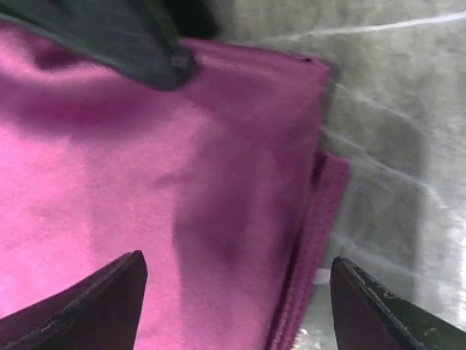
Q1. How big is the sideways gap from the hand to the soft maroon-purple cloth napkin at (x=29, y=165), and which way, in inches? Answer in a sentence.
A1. Relative to the jaws, the side-to-side position of the soft maroon-purple cloth napkin at (x=29, y=165) is 3.3 in left.

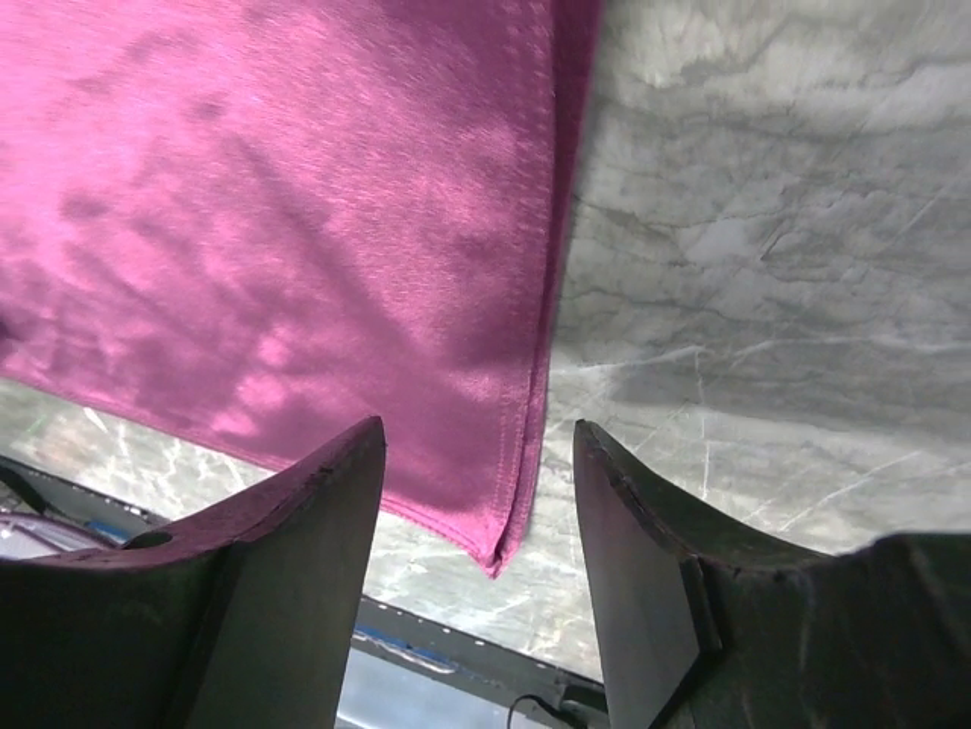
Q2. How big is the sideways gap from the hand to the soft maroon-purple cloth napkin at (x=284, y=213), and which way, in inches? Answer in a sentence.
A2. Relative to the jaws, the side-to-side position of the soft maroon-purple cloth napkin at (x=284, y=213) is 1.9 in left.

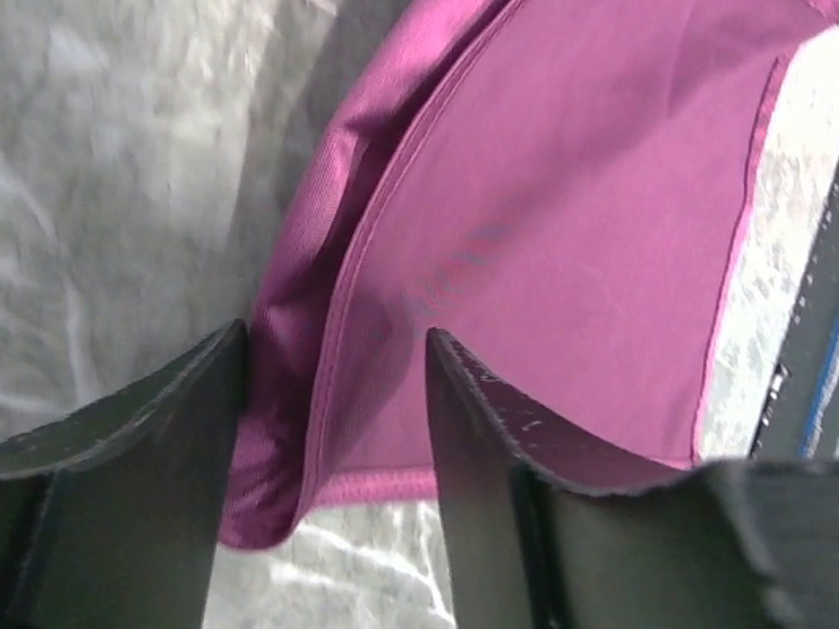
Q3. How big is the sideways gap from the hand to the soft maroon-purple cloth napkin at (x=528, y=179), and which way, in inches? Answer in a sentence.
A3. Relative to the jaws, the side-to-side position of the soft maroon-purple cloth napkin at (x=528, y=179) is 2.3 in right.

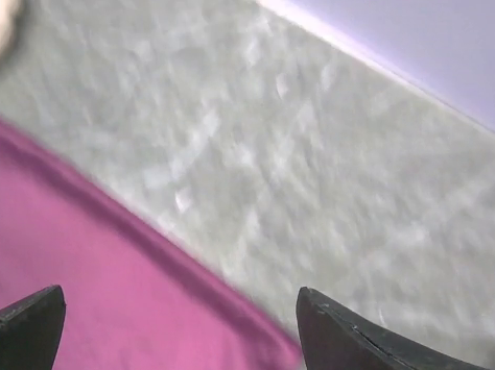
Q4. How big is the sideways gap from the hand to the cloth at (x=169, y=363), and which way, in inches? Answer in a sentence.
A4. Relative to the jaws, the side-to-side position of the cloth at (x=169, y=363) is 0.8 in left.

